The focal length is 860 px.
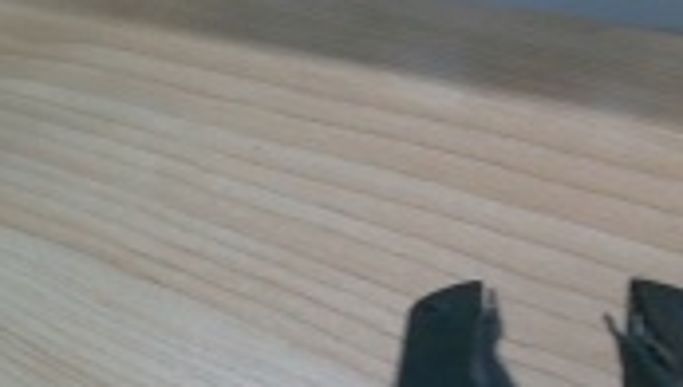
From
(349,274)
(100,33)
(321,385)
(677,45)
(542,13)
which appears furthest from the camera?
(100,33)

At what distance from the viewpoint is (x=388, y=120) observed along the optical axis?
0.772 feet

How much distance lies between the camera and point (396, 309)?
0.602 ft

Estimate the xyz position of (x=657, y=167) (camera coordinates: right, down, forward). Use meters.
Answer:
(0.074, -0.006, 0.194)

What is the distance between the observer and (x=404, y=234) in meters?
0.201

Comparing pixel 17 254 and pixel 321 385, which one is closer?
pixel 321 385

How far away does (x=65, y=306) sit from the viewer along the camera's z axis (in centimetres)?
21.4

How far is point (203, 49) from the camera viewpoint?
0.947 feet

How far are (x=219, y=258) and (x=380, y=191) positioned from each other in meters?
0.042

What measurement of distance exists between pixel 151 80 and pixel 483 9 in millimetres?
104

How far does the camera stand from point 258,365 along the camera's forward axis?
0.601 feet

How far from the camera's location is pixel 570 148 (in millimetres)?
208

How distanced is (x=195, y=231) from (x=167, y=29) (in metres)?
0.106

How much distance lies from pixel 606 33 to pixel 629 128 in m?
0.043

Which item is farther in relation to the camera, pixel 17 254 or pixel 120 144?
pixel 120 144

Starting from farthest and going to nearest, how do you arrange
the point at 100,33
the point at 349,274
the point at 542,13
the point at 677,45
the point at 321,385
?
the point at 100,33 > the point at 542,13 > the point at 677,45 > the point at 349,274 > the point at 321,385

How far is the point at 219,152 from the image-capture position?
0.804 feet

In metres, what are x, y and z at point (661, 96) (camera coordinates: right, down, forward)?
(0.081, -0.025, 0.213)

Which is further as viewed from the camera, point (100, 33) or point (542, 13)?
point (100, 33)

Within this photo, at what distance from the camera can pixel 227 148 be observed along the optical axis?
0.245 metres

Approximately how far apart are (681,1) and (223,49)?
140 millimetres

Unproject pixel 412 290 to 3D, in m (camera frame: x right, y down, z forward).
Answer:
(0.016, 0.021, 0.187)
